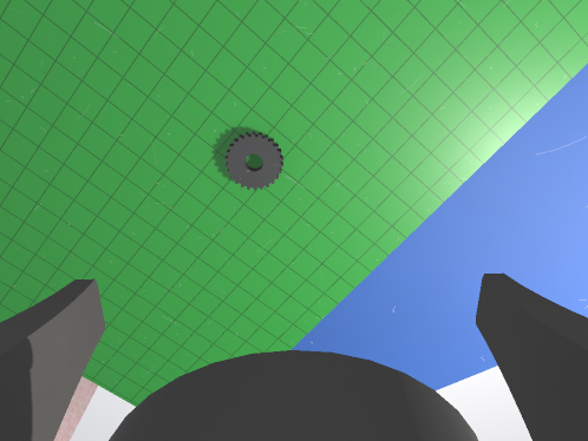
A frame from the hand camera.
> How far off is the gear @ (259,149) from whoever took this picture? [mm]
~336 mm.
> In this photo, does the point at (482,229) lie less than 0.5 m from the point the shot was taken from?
Yes.
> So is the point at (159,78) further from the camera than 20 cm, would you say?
Yes.
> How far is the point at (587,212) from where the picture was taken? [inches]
~14.6 in.
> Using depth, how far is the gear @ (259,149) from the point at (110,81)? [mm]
~114 mm.
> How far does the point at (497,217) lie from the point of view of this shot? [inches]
~14.6 in.
